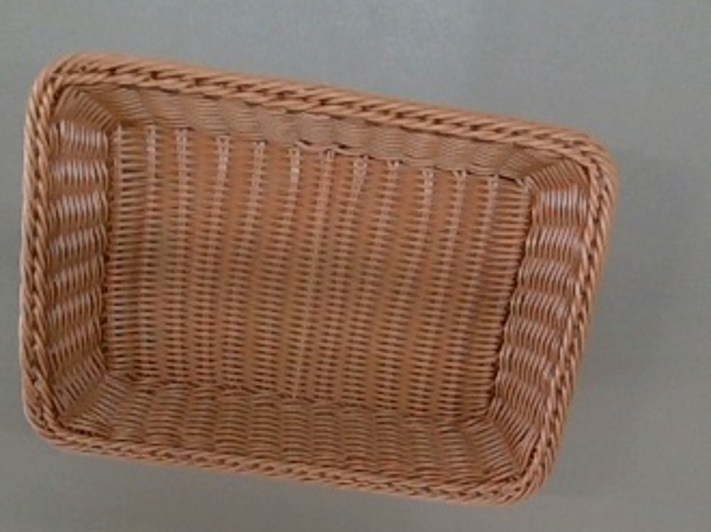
the brown basket estimated length (centimeters)	33.9
the brown basket width estimate (centimeters)	23.8
measured depth of the brown basket (centimeters)	55.8
